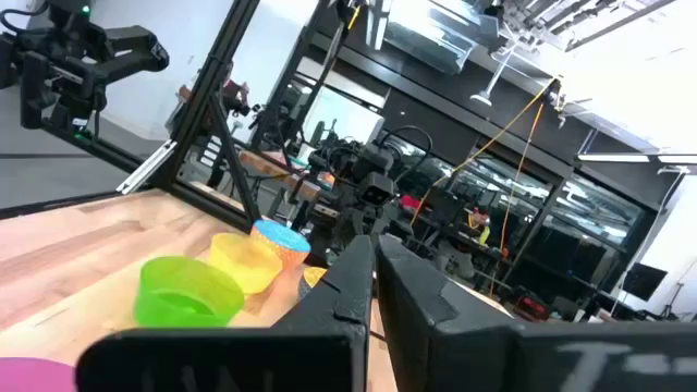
Q: How far away is the green bowl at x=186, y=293 from the hand's fingertips (cm)?
A: ~40.8 cm.
